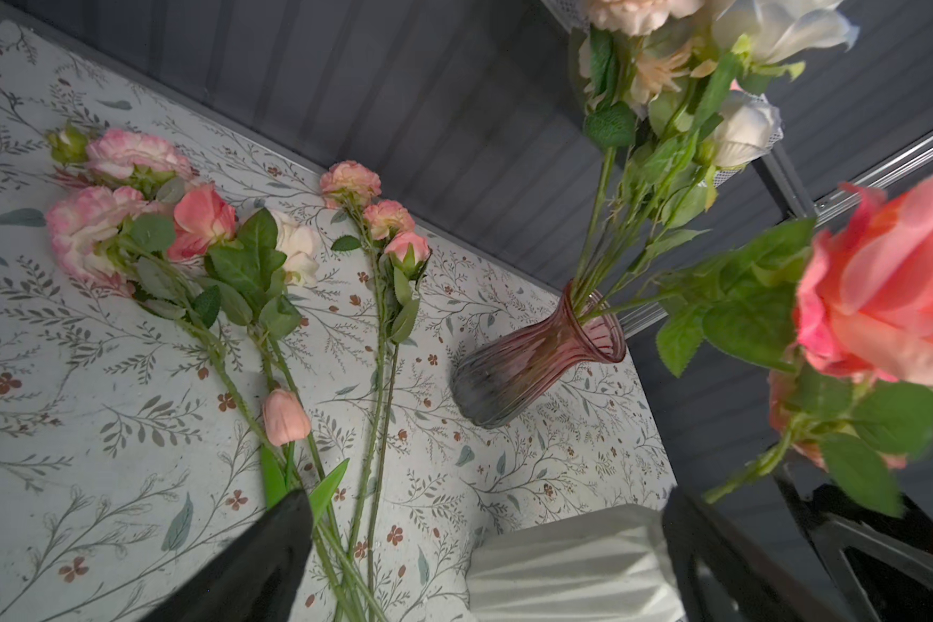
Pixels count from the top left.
When shrinking the frame from the right edge only, which survives the crop longest, the coral rose at pixel (898, 292) or the white ribbed vase at pixel (585, 567)?
The white ribbed vase
Someone behind the camera has a finger on the white ribbed vase at pixel (585, 567). Should I tell them to slide it right or left to reach the coral rose at pixel (898, 292)?
Right
